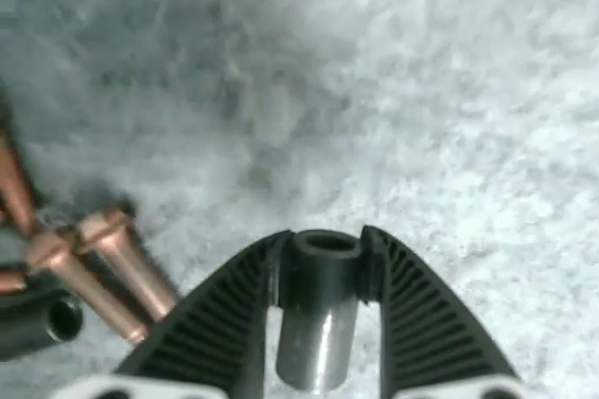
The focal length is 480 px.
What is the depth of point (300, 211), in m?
0.164
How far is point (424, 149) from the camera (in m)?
0.160
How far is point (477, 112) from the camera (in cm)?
15.8
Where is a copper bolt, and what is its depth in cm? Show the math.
Location: (48, 253)
Endpoints: (31, 244), (135, 315)
Size in pixels = sqrt((135 - 31)**2 + (315 - 244)**2) = 126 px
Actual size ~ 4.1 cm
Distance = focal length * actual size / size in pixels = 480 * 4.1 / 126 = 15.6 cm
